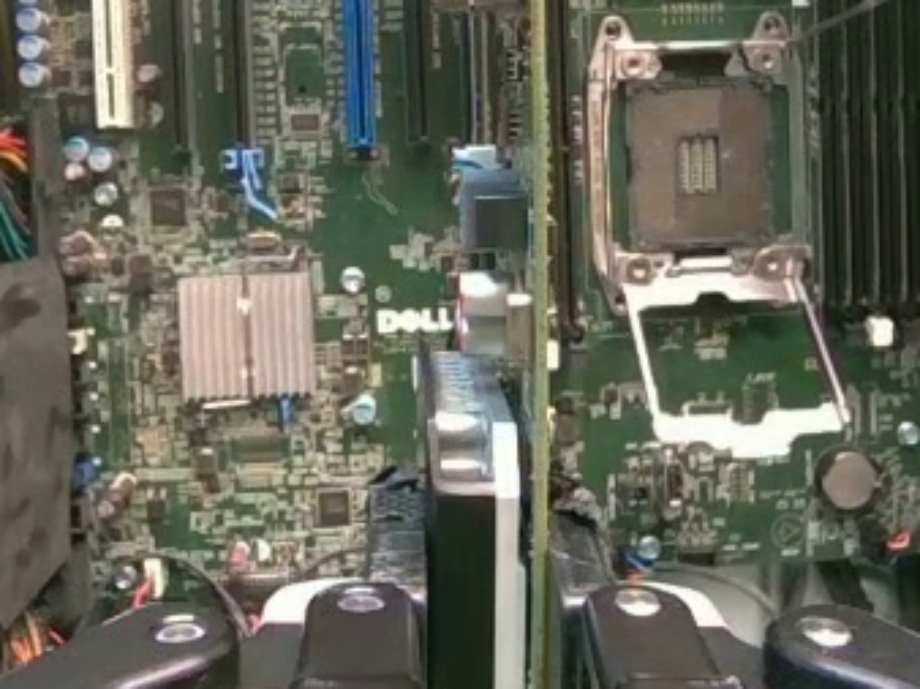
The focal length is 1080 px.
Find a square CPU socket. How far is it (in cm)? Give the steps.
Position in the image: (698, 137)
Endpoints: (700, 83), (700, 249)
Apparent size = 249 - 83 = 166 px
Real size: about 5.7 cm
Distance from the camera = focal length * real size / apparent size = 1080 * 5.7 / 166 = 37.1 cm
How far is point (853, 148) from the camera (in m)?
0.375
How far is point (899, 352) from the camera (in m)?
0.378
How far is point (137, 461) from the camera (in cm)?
36.7
